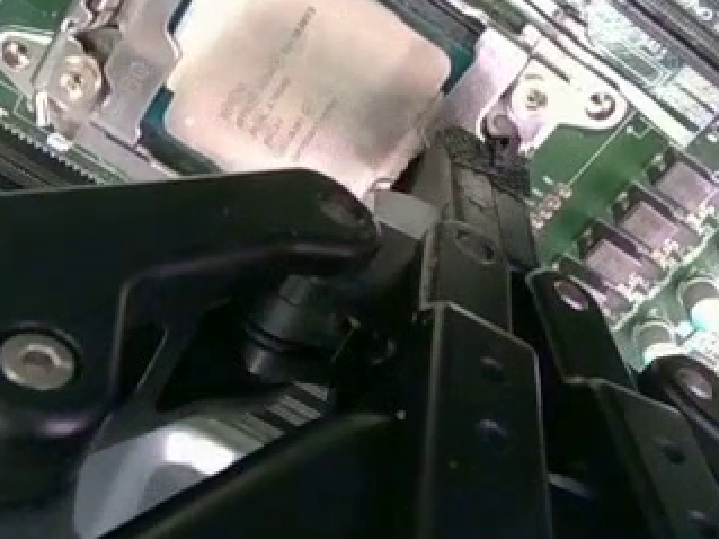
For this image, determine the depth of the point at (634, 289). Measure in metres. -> 0.184 m
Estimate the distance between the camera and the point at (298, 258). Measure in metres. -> 0.102 m
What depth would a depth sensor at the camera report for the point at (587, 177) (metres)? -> 0.171 m
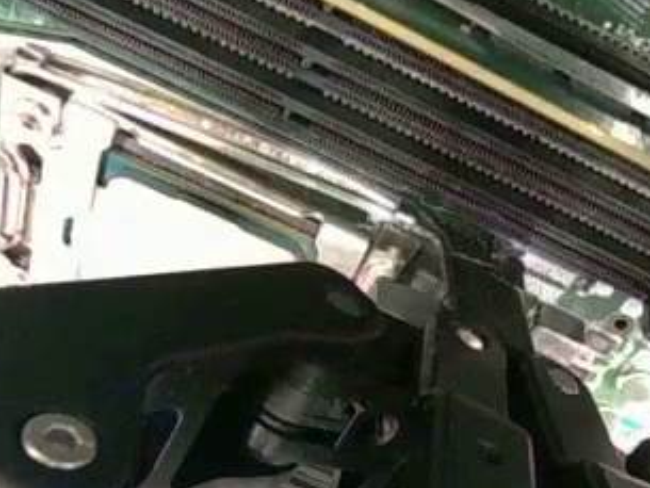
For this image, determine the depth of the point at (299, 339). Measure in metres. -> 0.100 m
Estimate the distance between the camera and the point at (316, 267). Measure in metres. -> 0.119 m
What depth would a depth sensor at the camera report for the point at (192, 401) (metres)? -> 0.094 m
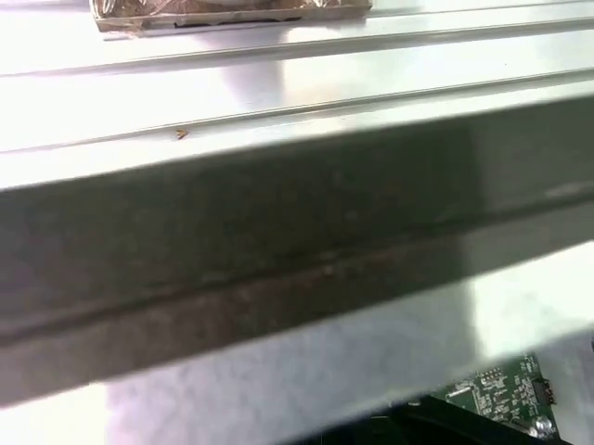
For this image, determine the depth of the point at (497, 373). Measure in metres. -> 0.191 m
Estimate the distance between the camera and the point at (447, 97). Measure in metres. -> 0.246 m
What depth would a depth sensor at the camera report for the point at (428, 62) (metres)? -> 0.244 m
